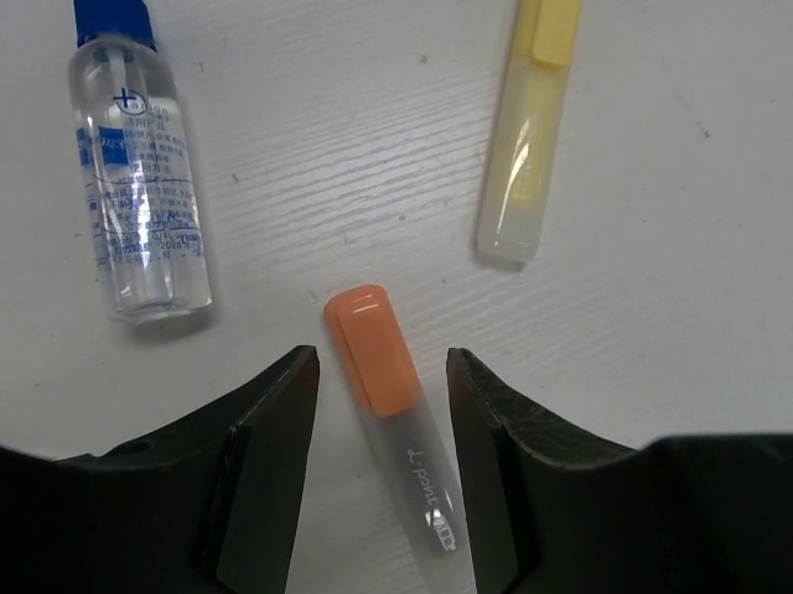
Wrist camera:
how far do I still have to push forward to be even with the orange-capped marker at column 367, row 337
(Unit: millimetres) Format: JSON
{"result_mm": 15}
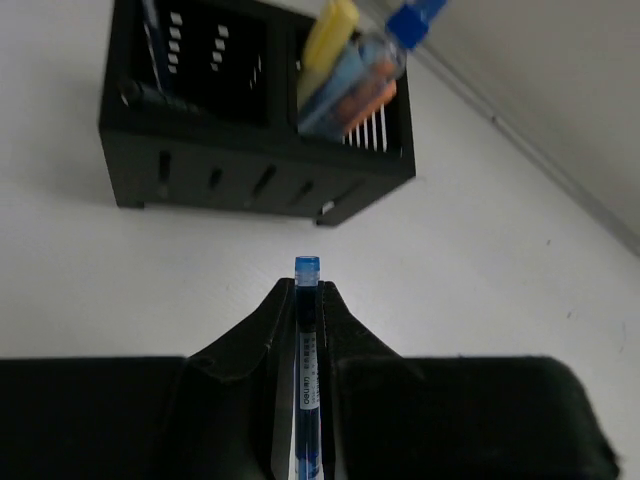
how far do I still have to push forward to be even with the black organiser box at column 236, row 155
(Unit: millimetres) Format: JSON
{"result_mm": 98}
